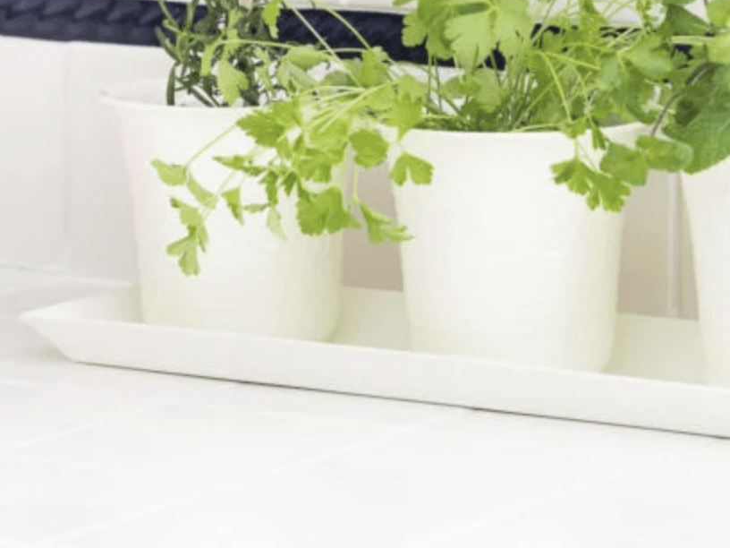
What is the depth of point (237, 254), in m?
2.365
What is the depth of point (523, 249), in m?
2.278
